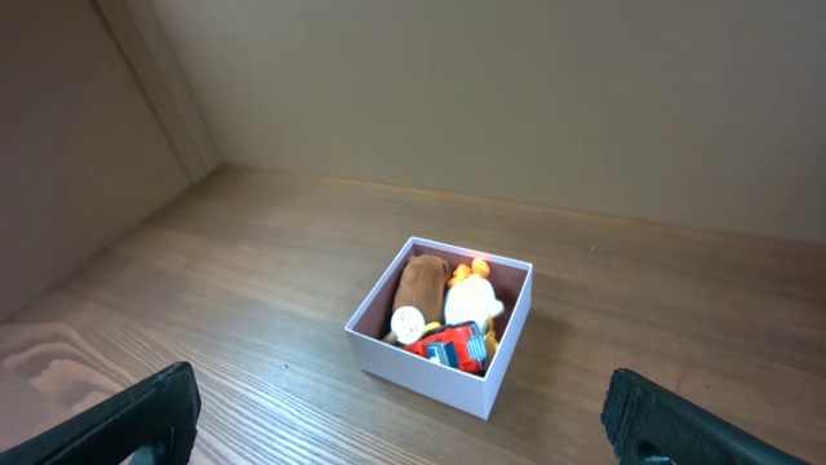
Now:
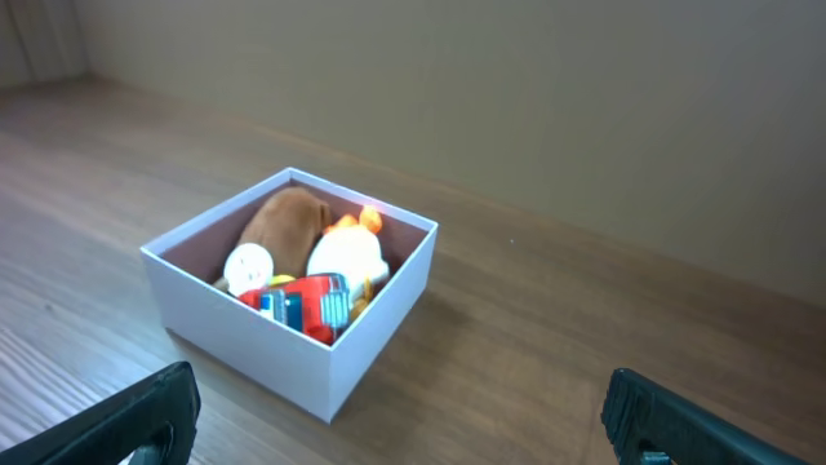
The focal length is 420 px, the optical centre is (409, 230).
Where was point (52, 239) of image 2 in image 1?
[265, 316]
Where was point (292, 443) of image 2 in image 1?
[466, 436]
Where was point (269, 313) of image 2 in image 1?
[436, 359]
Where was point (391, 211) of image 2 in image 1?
[495, 259]
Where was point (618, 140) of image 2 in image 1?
[673, 147]
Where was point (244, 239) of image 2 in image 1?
[399, 303]
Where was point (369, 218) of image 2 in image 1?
[480, 268]
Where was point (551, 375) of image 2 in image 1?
[641, 362]
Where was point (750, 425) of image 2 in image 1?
[819, 382]
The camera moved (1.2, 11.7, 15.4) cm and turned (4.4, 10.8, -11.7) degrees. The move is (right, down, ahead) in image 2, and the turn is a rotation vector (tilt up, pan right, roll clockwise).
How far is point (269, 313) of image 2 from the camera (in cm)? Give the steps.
In image 1: (436, 359)
Lens distortion: small
Without the rotation = (436, 359) rotated by (-4.4, -10.8, 11.7) degrees = (325, 392)
Disparity in y = 392 − 313 = 79 px
Pixels from centre = 392 − 230 = 162 px
Depth = (focal length × move down − pixels from centre × move ahead) ÷ disparity = (420 × 11.7 − 162 × 15.4) ÷ 79 = (4914 − 2494.8) ÷ 79 = 2419.2 ÷ 79 = 30.6 cm
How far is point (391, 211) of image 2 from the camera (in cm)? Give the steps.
In image 1: (495, 259)
Lens distortion: small
Without the rotation = (495, 259) rotated by (-4.4, -10.8, 11.7) degrees = (405, 299)
Disparity in y = 299 − 211 = 88 px
Pixels from centre = 299 − 230 = 69 px
Depth = (focal length × move down − pixels from centre × move ahead) ÷ disparity = (420 × 11.7 − 69 × 15.4) ÷ 88 = (4914 − 1062.6) ÷ 88 = 3851.4 ÷ 88 = 43.8 cm
